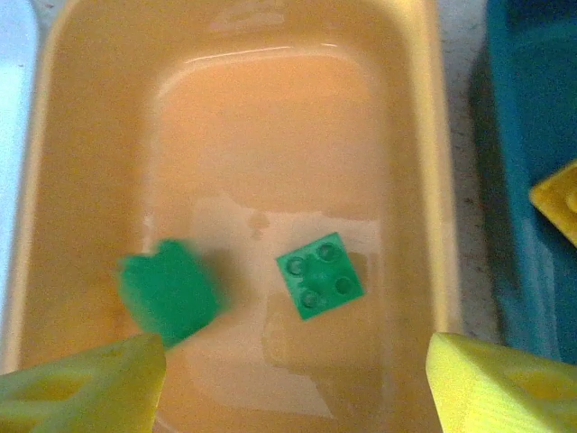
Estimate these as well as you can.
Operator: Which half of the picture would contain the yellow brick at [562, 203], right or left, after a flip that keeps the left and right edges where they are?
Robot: right
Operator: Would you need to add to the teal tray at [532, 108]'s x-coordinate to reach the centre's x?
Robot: no
